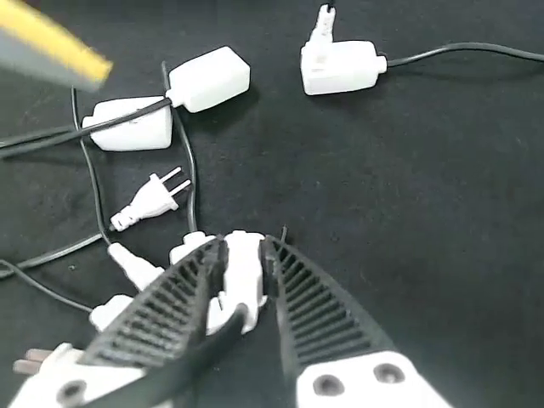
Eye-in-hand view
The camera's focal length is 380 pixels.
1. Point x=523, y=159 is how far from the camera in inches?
9.4
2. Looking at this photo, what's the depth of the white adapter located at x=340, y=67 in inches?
10.1
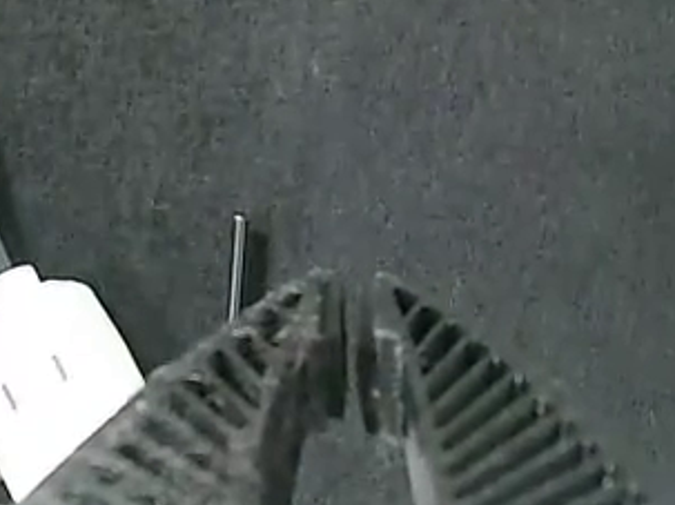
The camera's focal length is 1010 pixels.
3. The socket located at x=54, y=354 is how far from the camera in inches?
8.6
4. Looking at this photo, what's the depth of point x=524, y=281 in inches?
8.8
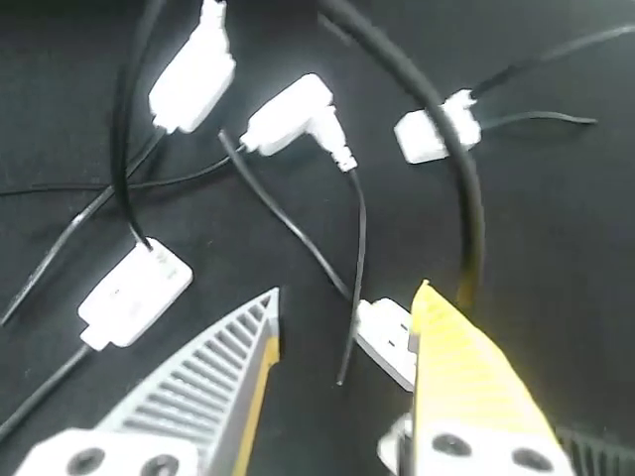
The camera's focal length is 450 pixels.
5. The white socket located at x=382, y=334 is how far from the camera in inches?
9.7
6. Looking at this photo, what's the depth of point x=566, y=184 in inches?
13.4
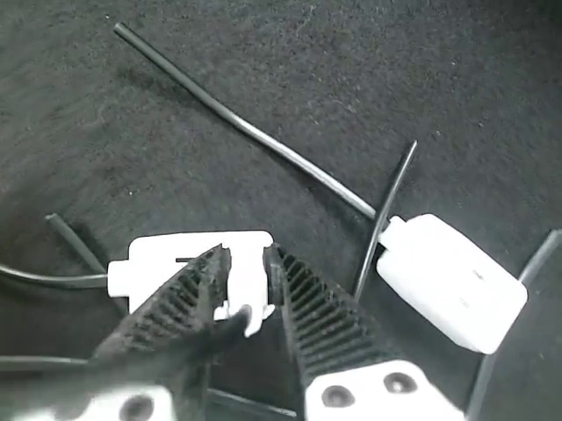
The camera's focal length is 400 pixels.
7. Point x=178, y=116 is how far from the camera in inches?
6.4
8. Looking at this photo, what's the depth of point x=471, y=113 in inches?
7.1
